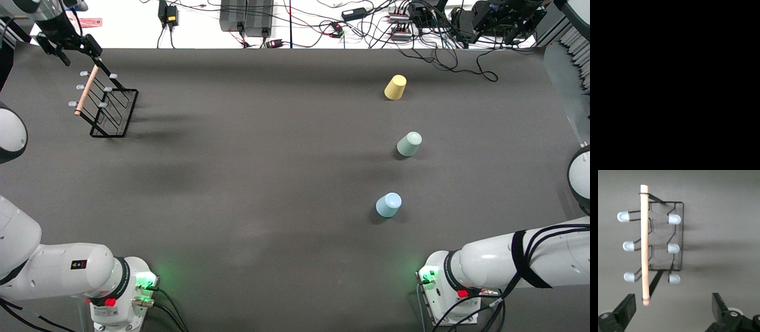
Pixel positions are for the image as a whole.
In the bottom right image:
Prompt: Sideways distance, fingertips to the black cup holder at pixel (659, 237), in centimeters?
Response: left 6.6 cm

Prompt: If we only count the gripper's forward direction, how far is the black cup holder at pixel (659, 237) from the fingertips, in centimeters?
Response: approx. 27.8 cm

